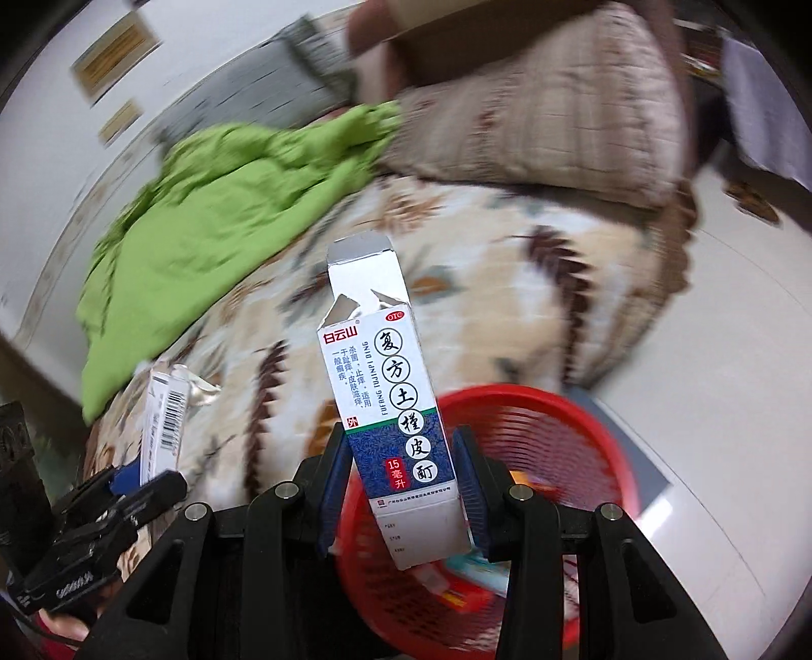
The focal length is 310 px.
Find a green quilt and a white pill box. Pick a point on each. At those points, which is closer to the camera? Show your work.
Green quilt: at (235, 191), depth ≈ 65.2 cm
White pill box: at (368, 337), depth ≈ 10.7 cm
Compare the depths: 10.7 < 65.2
Closer to the camera: white pill box
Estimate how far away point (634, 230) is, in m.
0.268
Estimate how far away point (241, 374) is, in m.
0.402
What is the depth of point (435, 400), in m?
0.108
